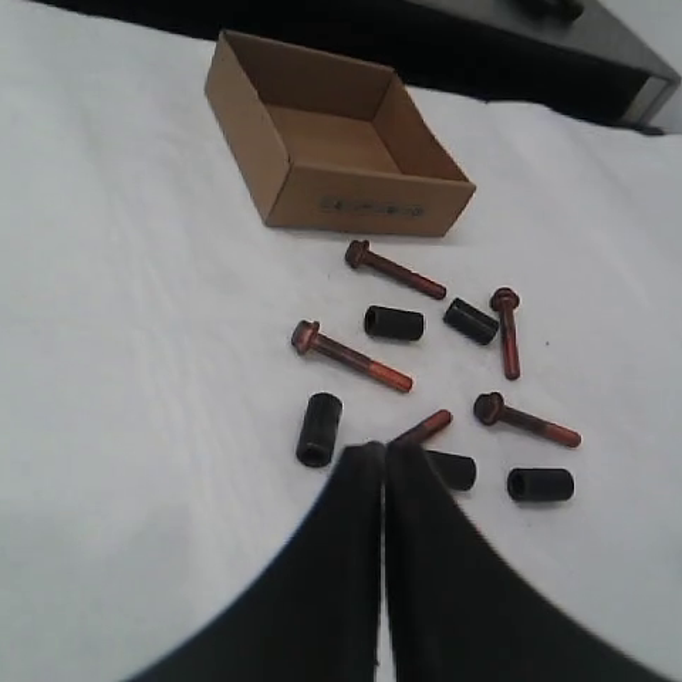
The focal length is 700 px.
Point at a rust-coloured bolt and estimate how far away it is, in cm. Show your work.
Location: (306, 337)
Edge pixels: (293, 332), (394, 369)
Span in pixels = sqrt((394 - 293)^2 + (369 - 332)^2) = 108 px
Real span: about 6.1 cm
Depth = focal length * real span / span in pixels = 700 * 6.1 / 108 = 39.5 cm
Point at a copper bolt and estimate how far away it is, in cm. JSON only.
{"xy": [428, 426], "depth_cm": 37.3}
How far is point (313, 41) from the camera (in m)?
0.63
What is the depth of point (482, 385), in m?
0.43
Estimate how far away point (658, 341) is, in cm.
55.9
